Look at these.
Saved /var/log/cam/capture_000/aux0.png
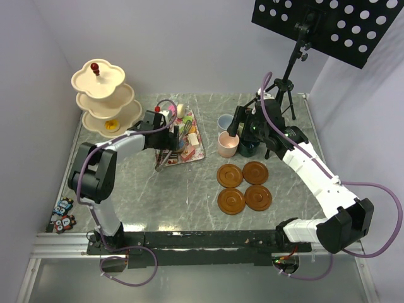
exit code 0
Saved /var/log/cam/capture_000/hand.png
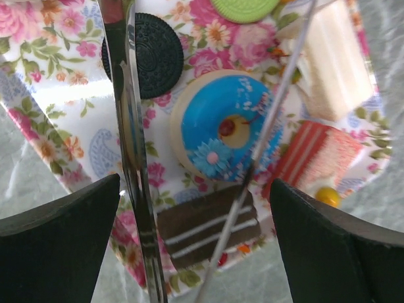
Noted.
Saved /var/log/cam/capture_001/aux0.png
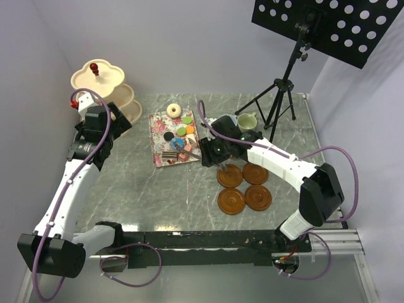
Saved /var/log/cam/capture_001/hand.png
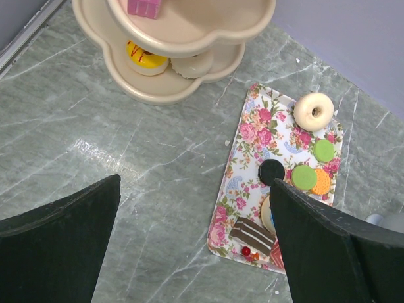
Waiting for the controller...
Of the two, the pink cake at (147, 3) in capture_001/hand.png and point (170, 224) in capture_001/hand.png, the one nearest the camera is the pink cake at (147, 3) in capture_001/hand.png.
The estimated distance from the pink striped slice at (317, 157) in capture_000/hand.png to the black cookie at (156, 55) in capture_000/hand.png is 11.4 cm.
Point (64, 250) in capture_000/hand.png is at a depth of 9.3 cm.
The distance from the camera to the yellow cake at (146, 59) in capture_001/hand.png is 38.0 cm.
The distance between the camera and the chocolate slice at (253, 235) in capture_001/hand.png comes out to 38.7 cm.
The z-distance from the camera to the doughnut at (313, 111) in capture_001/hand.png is 47.0 cm.
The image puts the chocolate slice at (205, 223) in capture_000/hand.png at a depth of 16.2 cm.
